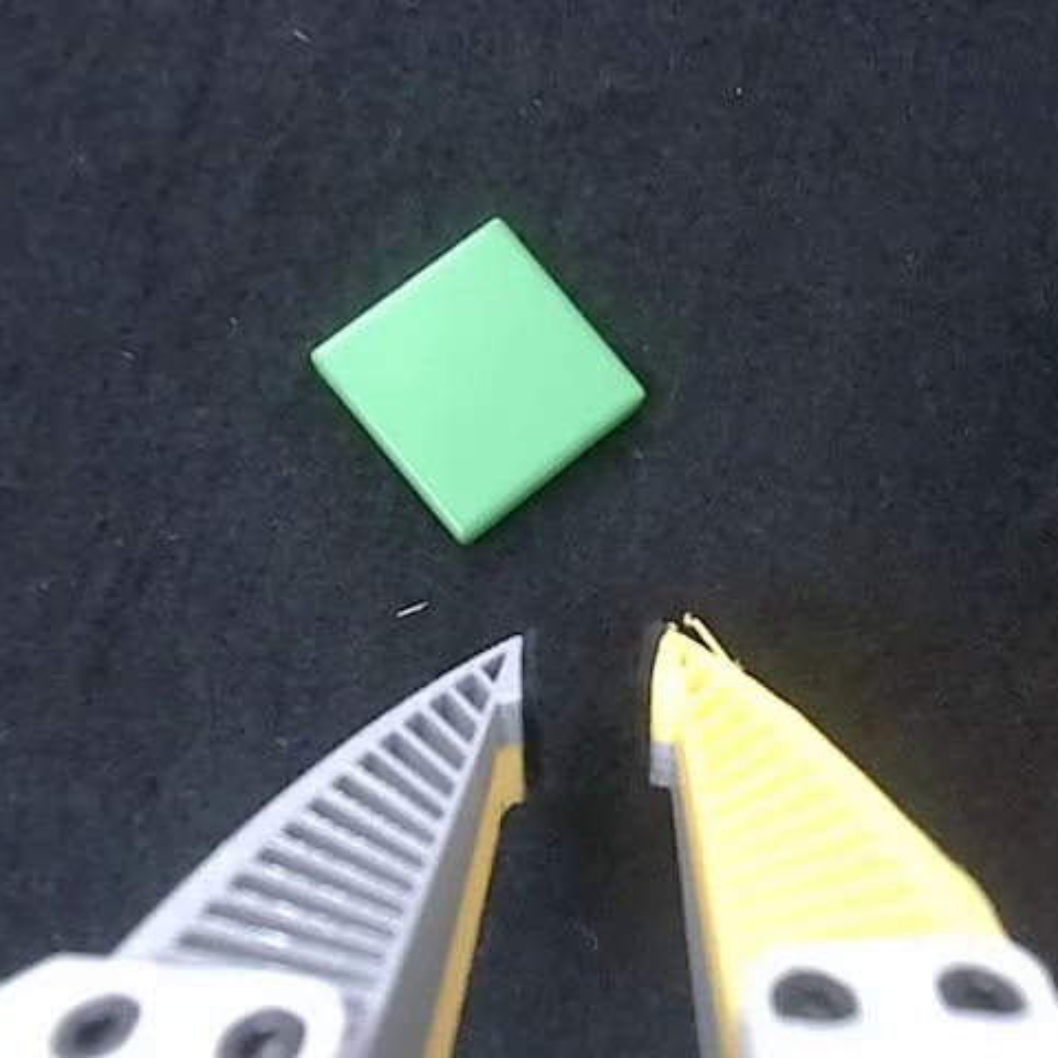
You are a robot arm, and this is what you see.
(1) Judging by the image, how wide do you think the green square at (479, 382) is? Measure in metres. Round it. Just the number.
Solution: 0.03
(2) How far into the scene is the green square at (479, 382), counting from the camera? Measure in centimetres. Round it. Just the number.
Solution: 14
